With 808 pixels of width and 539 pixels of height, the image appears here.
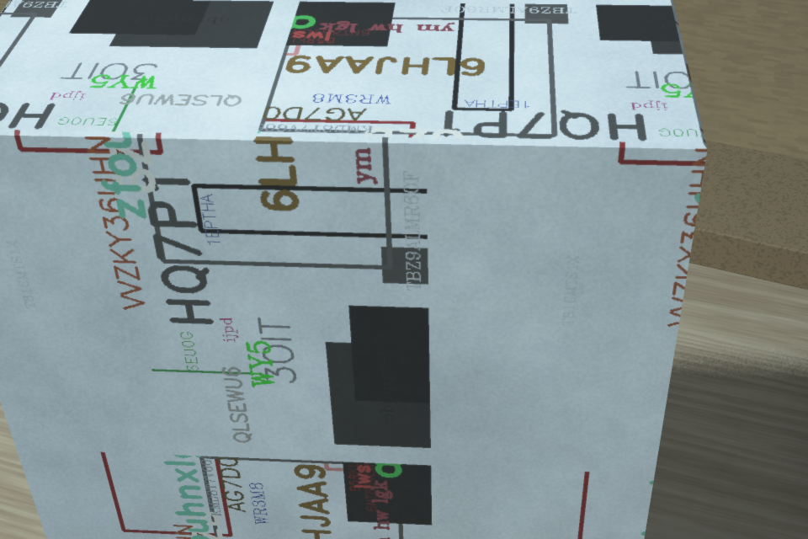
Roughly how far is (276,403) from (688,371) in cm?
25.7

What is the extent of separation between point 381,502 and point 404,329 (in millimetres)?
58

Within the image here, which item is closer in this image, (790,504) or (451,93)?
(451,93)

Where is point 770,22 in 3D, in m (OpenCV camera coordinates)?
(0.858, -0.578, 2.746)

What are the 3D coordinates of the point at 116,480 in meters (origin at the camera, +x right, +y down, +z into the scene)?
(-0.071, 0.052, 0.291)

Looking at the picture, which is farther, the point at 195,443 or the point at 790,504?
the point at 790,504

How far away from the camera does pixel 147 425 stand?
10.94 inches

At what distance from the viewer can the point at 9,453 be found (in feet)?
1.49

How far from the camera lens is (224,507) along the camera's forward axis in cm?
29.5

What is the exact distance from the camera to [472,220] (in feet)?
0.77

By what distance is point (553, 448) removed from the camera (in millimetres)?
272

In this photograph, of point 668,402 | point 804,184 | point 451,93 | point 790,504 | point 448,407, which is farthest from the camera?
point 804,184

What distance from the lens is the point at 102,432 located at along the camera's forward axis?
28.1cm

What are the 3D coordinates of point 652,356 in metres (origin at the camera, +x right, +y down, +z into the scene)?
(0.053, 0.019, 0.252)

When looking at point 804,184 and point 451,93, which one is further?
point 804,184

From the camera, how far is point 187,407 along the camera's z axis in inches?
10.74

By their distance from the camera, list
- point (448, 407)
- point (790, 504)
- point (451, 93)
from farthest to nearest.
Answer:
point (790, 504) → point (448, 407) → point (451, 93)

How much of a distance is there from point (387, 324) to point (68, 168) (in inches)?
2.88

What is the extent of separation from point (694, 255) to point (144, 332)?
13.10 inches

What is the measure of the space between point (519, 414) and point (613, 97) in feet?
0.25

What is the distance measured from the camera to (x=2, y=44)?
257 millimetres

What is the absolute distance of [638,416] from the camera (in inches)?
10.38

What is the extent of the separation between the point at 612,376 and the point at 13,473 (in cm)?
27.7
